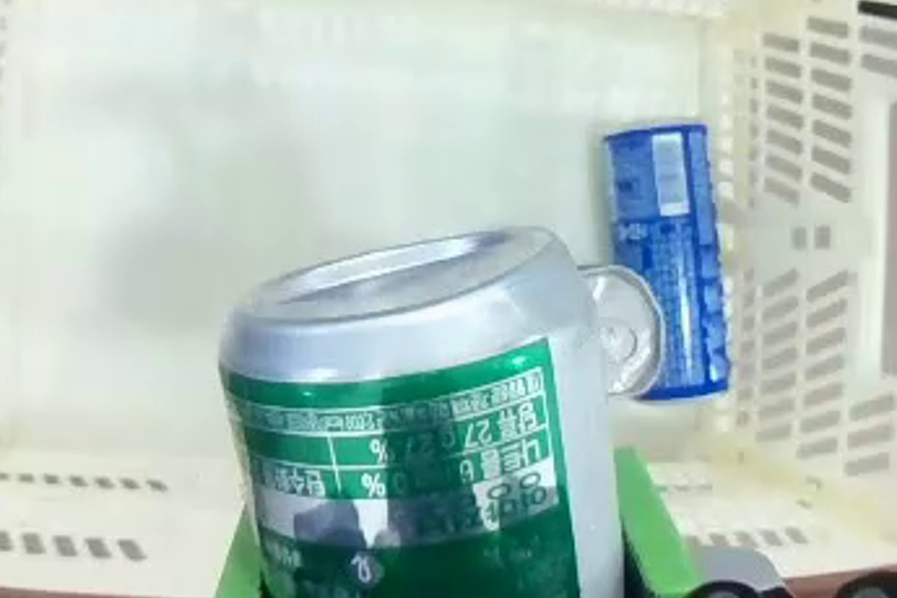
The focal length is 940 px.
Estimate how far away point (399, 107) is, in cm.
44.5
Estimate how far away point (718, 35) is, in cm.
45.4
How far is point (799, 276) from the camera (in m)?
0.384
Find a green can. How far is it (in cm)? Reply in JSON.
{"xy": [409, 461], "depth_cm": 10.7}
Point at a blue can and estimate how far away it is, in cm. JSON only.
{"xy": [661, 253], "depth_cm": 42.6}
